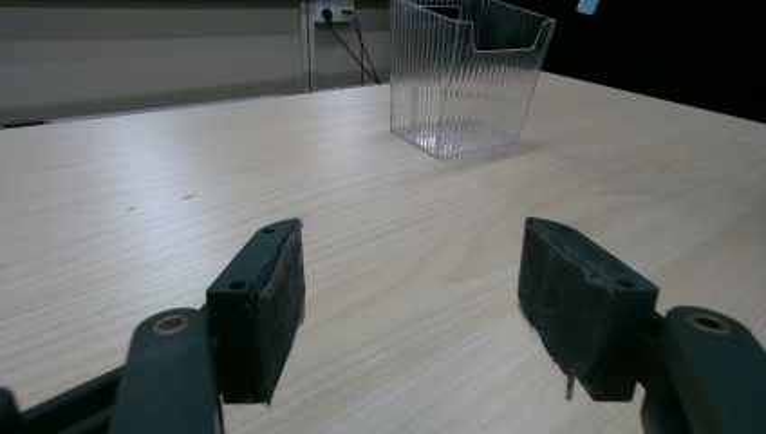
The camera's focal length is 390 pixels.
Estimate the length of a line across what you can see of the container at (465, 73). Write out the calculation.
Actual size ≈ 12.3 cm
Opposite edges: (391, 78), (537, 78)
Size in the image = 537 − 391 = 146 px
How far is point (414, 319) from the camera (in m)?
0.17
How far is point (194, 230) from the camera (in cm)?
22.0
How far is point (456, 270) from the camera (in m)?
0.20
